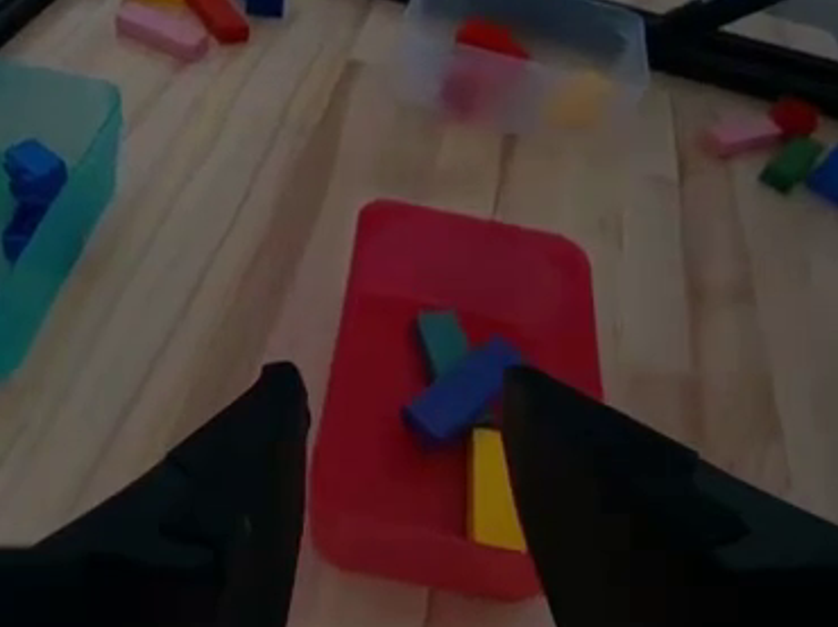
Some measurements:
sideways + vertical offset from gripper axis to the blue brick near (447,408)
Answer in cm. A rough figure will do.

4 cm right, then 13 cm down

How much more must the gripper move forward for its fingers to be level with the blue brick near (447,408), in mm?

around 226 mm

